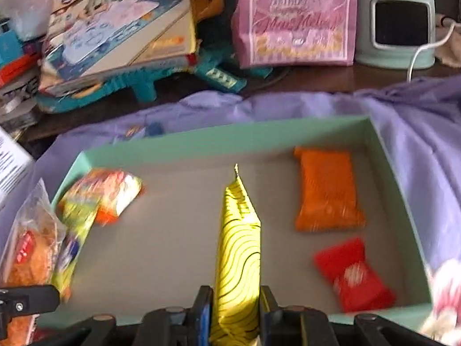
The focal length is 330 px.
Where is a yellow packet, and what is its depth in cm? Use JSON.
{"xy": [235, 308], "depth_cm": 12.0}
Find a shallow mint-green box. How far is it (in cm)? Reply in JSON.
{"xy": [139, 264], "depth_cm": 34.1}
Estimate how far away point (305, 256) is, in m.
0.310
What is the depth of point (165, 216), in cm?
38.1
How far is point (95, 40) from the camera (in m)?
0.511
